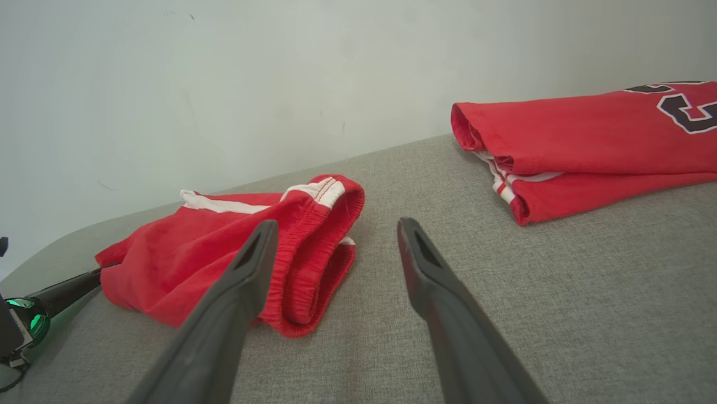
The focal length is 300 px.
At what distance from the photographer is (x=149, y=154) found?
576 mm

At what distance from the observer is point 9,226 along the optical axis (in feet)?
2.32

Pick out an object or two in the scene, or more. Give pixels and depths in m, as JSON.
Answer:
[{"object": "bare pale wall", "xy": [201, 69], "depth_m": 0.485}]

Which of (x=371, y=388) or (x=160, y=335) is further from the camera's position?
(x=160, y=335)

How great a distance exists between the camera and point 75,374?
0.684 ft

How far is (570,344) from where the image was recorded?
5.83 inches

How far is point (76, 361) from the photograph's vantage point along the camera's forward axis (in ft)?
0.71

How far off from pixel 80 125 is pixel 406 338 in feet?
2.36

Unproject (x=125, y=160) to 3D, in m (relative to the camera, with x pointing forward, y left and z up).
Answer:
(0.587, 0.475, 0.085)

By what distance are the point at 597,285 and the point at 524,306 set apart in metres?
0.04

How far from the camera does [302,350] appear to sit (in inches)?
7.10

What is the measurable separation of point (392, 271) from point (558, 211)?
0.12m

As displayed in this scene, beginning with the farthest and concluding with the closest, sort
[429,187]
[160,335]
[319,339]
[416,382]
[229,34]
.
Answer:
1. [229,34]
2. [429,187]
3. [160,335]
4. [319,339]
5. [416,382]

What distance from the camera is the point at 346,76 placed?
48.5 centimetres

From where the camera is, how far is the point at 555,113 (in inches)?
10.43

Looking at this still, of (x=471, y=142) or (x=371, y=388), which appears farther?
(x=471, y=142)

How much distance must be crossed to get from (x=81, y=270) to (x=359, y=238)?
1.138ft

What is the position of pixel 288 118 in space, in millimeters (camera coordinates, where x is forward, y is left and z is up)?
(527, 125, 147)
